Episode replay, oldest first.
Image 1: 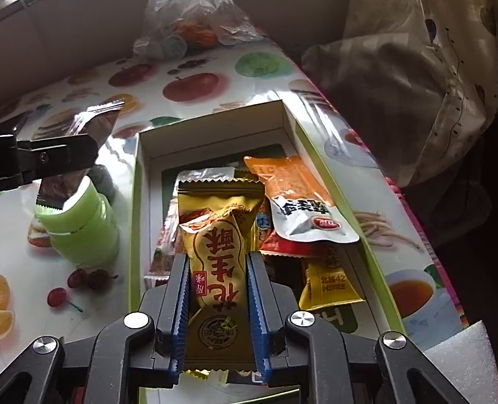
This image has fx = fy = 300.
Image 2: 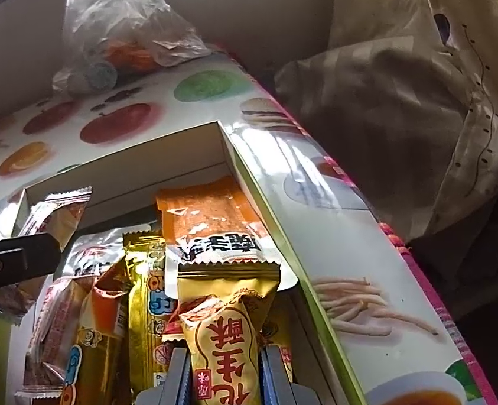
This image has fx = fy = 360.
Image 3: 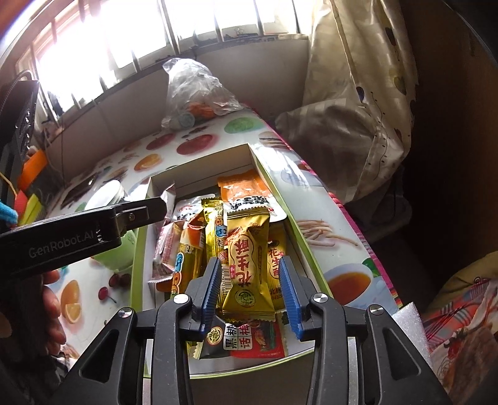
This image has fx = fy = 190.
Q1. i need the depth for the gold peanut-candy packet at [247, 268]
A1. The camera is 12.1 cm from the gold peanut-candy packet at [247, 268].

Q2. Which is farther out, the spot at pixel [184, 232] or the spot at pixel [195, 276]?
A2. The spot at pixel [184, 232].

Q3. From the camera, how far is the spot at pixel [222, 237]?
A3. It's about 16.5 cm away.

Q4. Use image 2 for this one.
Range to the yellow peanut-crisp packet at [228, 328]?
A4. I'd estimate 10.9 cm.

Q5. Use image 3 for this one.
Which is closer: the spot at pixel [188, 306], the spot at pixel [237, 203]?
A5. The spot at pixel [188, 306] is nearer the lens.

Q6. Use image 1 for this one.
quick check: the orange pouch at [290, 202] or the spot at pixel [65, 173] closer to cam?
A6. The closer one is the spot at pixel [65, 173].

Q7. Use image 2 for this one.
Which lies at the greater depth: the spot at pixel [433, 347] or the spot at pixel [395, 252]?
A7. Farther: the spot at pixel [395, 252]

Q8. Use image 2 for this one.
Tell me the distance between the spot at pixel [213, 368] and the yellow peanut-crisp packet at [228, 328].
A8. Estimated: 1.3 cm.

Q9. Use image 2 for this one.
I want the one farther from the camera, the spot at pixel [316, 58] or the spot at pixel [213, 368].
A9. The spot at pixel [316, 58], by depth.

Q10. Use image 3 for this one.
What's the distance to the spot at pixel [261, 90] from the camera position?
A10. About 54.9 cm from the camera.

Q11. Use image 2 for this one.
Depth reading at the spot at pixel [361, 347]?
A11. Maybe 14.3 cm.

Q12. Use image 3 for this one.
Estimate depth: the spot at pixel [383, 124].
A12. I'd estimate 35.9 cm.

